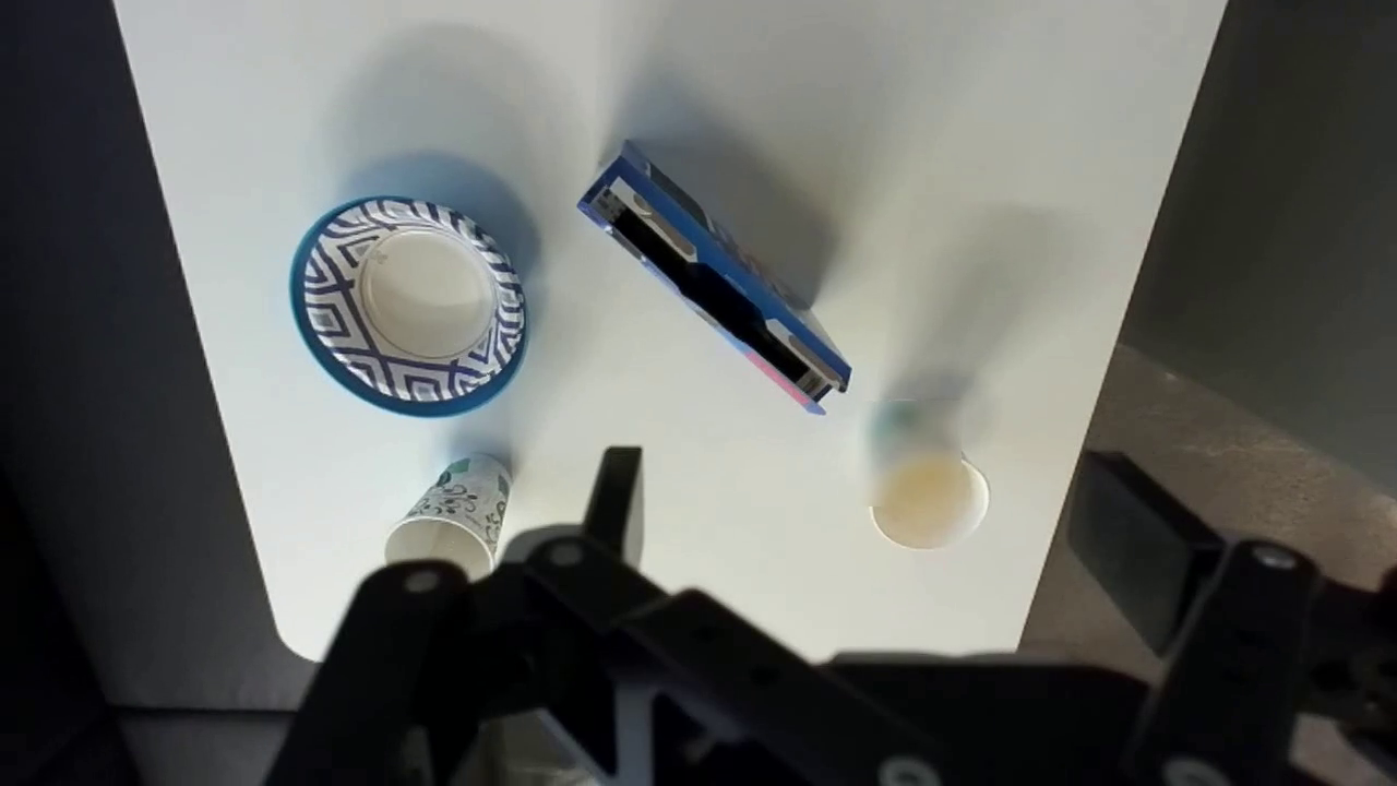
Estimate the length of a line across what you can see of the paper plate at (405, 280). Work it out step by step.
True span ≈ 16.6 cm
Edge pixels: (293, 306), (524, 306)
Span in pixels = 524 - 293 = 231 px
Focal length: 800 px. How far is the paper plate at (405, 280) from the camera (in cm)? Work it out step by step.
Depth = focal length · true span / span in pixels = 800 · 16.6 / 231 = 57.5 cm
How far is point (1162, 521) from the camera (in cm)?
13.0
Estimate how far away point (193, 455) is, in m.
1.038
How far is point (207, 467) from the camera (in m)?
1.045
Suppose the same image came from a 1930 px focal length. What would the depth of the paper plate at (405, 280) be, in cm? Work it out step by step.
Depth = focal length · true span / span in pixels = 1930 · 16.6 / 231 = 138.7 cm
